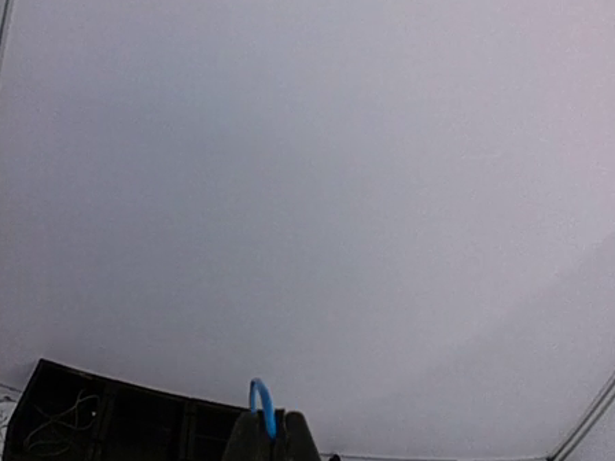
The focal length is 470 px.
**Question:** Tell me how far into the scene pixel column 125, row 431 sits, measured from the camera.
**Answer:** The camera is 60.9 cm from pixel column 125, row 431.

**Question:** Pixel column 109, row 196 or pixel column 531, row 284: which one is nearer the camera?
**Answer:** pixel column 109, row 196

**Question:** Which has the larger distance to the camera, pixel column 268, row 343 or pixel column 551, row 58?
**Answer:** Pixel column 268, row 343 lies farther out.

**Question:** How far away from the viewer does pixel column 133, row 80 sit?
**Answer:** Somewhere near 46.5 cm.

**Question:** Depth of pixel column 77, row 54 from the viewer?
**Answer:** Roughly 44.1 cm.

